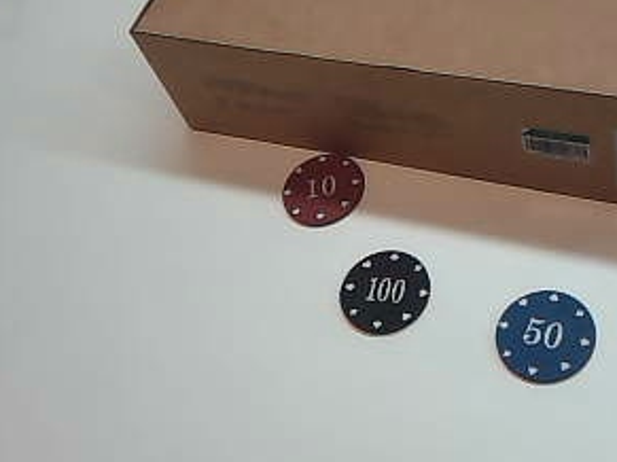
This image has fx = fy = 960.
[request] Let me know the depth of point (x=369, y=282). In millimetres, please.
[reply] It's 404 millimeters away.
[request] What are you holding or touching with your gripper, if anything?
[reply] Nothing that can be seen
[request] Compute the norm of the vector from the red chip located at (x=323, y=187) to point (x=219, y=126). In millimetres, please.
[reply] About 67 millimeters, straight-line.
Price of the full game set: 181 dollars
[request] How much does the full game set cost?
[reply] The full game set costs 181 dollars.
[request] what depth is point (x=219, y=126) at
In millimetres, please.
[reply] It's about 472 millimeters away.
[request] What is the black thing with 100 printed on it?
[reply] A poker chip
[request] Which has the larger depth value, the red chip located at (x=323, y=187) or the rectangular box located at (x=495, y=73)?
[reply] The more distant is the red chip.
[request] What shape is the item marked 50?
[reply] Round and flat, like a disc
